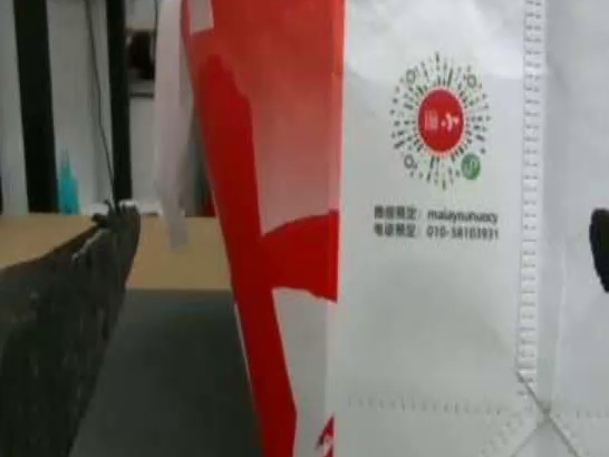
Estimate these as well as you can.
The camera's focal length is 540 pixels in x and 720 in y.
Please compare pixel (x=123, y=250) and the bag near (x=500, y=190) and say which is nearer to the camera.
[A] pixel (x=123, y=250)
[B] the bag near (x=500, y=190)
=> A
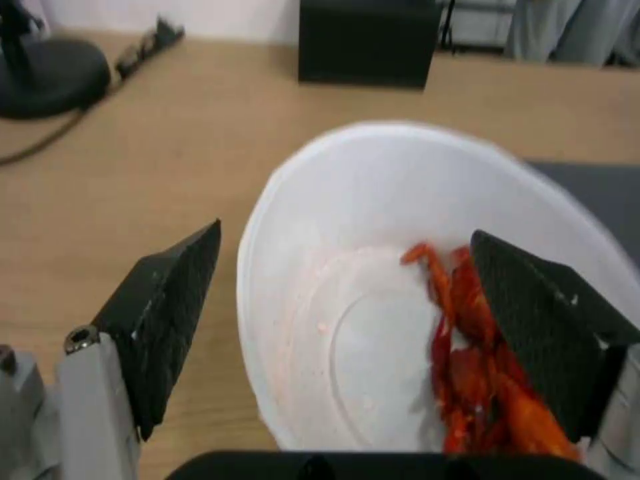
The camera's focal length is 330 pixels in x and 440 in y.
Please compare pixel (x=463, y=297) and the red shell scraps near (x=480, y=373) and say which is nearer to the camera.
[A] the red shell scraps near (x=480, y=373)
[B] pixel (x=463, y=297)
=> A
